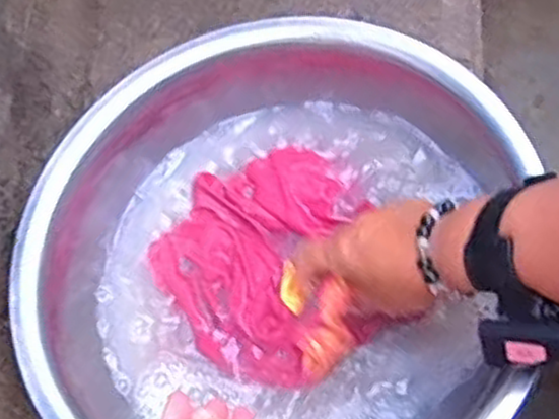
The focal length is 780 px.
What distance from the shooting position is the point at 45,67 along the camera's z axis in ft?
2.249

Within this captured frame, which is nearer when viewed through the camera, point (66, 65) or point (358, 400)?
point (358, 400)

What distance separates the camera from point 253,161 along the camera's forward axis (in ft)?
2.203

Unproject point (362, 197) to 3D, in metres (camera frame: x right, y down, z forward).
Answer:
(0.069, -0.010, 0.646)

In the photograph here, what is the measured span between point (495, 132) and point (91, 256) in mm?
345

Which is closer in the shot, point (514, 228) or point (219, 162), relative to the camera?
point (514, 228)

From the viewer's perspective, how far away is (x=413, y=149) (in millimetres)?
647

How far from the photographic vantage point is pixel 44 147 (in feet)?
2.242

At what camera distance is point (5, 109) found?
59.0cm

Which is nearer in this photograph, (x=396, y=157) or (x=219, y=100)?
(x=396, y=157)

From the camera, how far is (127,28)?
80.4 centimetres

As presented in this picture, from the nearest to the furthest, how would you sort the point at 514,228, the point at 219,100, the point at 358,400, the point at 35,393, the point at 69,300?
the point at 514,228 < the point at 35,393 < the point at 358,400 < the point at 69,300 < the point at 219,100

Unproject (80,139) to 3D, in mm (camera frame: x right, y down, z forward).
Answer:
(-152, -53, 623)

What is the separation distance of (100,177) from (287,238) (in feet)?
0.715

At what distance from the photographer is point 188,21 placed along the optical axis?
0.792 metres

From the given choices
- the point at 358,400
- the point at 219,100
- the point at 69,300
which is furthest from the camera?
the point at 219,100

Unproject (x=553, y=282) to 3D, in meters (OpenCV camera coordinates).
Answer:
(0.143, 0.038, 0.399)

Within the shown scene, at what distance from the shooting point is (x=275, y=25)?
2.051 ft

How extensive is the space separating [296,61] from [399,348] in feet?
0.876

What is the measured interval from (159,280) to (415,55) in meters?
0.271

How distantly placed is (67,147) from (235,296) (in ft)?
0.564

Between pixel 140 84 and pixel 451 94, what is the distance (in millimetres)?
243

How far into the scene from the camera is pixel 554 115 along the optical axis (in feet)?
2.811
